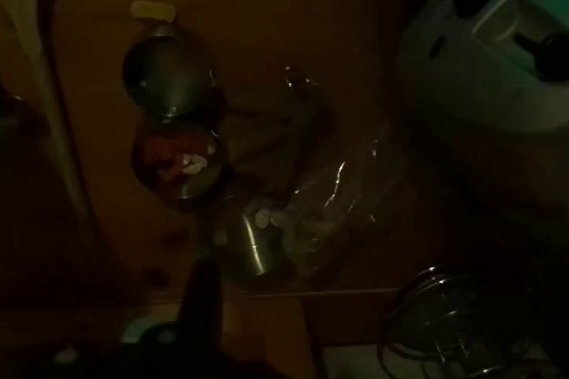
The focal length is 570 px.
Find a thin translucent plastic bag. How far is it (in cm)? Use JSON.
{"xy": [339, 198], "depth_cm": 49.1}
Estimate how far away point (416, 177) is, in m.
0.51
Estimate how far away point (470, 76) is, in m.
0.35
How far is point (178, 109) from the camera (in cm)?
43.8
